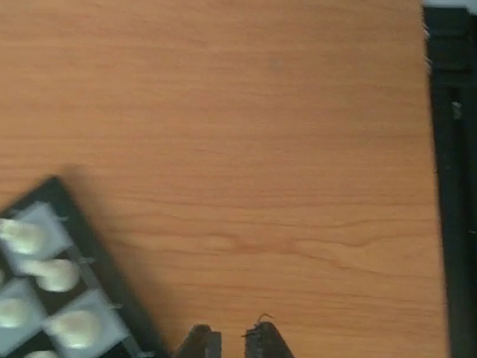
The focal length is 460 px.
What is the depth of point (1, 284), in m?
0.26
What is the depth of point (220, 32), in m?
0.33
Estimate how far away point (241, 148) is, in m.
0.30
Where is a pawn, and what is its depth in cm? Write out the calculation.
Pixel: (24, 237)
Edge pixels: (14, 251), (20, 222)
Size in pixels = sqrt((20 - 14)^2 + (251 - 222)^2) = 30 px
Actual size: about 1.8 cm
Distance from the camera = focal length * actual size / size in pixels = 460 * 1.8 / 30 = 27.6 cm
